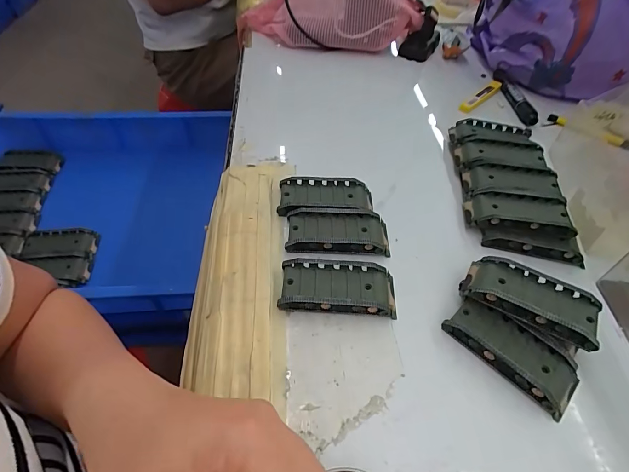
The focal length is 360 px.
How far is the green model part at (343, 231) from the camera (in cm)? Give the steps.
Edges: (288, 230), (387, 235)
Physical size ~ 9.5 cm
Apparent size = sqrt((387 - 288)**2 + (235 - 230)**2) = 99 px
Distance from the camera = focal length * physical size / apparent size = 360 * 9.5 / 99 = 34.5 cm
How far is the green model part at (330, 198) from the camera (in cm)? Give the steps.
Edges: (280, 199), (371, 193)
Physical size ~ 9.5 cm
Apparent size = sqrt((371 - 280)**2 + (199 - 193)**2) = 91 px
Distance from the camera = focal length * physical size / apparent size = 360 * 9.5 / 91 = 37.6 cm
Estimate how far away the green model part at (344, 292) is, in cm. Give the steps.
Edges: (282, 283), (394, 292)
Physical size ~ 9.5 cm
Apparent size = sqrt((394 - 282)**2 + (292 - 283)**2) = 112 px
Distance from the camera = focal length * physical size / apparent size = 360 * 9.5 / 112 = 30.5 cm
